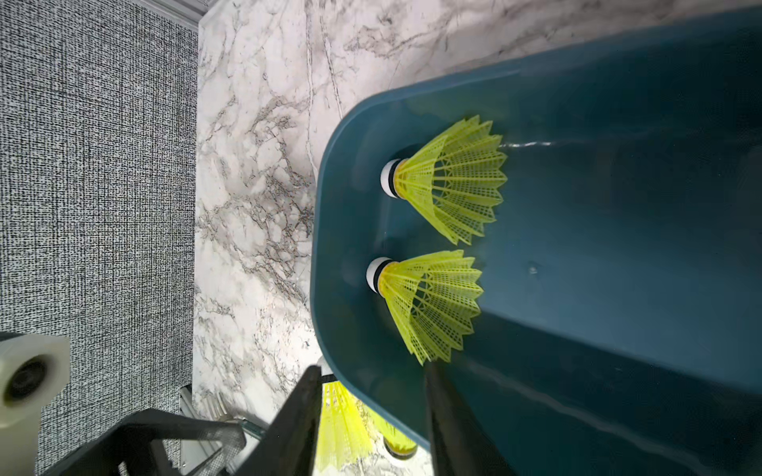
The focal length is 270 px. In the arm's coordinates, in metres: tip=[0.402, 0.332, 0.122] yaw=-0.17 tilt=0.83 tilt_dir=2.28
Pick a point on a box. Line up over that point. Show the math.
Box: at (618, 256)
Where the gripper would land: (474, 318)
Gap right in the picture ≈ 0.070 m
Gap up in the picture ≈ 0.041 m
Picture right, in the arm's axes = (cos(yaw), sin(yaw)) = (cos(-0.17), sin(-0.17)) = (0.986, -0.169)
Picture up, in the arm's axes = (-sin(yaw), cos(yaw)) = (0.169, 0.986)
Move = gap right · picture right + gap up · picture up = 0.070 · (0.986, -0.169) + 0.041 · (0.169, 0.986) = (0.076, 0.029) m
Target = tip + move = (0.402, 0.332) + (0.076, 0.029) = (0.478, 0.361) m
Length of the move = √(0.076² + 0.029²) = 0.081 m
Lined up to begin with (within 0.02 m)? 0.081 ≥ 0.02, so no
